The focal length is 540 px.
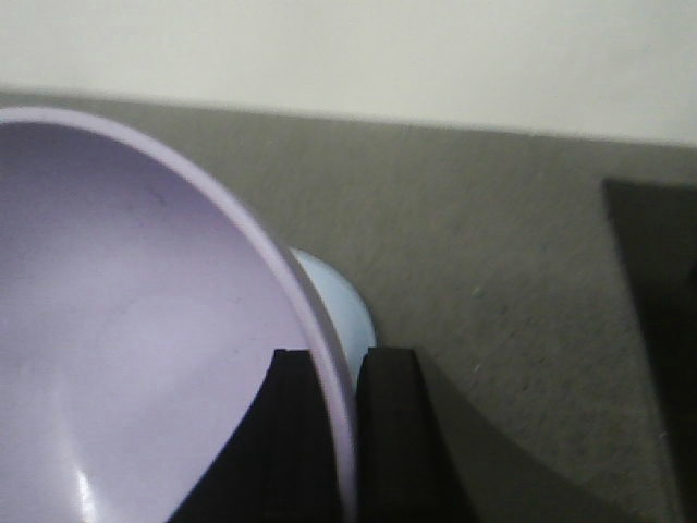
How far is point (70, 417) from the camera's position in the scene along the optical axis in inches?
6.22

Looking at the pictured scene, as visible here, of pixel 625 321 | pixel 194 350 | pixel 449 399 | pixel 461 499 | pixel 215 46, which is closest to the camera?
pixel 461 499

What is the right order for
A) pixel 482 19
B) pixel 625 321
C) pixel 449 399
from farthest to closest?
pixel 482 19, pixel 625 321, pixel 449 399

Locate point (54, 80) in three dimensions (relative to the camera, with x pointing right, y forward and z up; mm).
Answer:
(-408, 758, 227)

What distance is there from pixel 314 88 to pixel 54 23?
13.80 inches

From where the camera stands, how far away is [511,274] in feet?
1.465

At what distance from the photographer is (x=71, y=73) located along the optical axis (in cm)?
74.5

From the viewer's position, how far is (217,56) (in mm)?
677

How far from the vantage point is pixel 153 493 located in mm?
152

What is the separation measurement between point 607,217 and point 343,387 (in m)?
0.477

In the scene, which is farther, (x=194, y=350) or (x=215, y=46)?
(x=215, y=46)

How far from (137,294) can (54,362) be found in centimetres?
3.3

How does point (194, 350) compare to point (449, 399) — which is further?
point (194, 350)

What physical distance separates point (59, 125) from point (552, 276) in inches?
15.88

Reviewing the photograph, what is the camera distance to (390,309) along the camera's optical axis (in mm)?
415

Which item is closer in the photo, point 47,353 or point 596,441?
point 47,353

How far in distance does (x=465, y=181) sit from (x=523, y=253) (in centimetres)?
12.0

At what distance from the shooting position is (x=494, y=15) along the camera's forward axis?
1.879 ft

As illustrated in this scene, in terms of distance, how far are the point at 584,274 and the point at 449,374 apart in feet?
0.521

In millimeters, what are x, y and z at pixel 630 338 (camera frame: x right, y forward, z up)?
(203, 393, -69)

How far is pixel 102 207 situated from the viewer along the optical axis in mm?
137

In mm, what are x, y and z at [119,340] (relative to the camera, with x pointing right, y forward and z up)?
(-66, 157, -28)

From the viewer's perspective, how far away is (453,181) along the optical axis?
55.7 cm
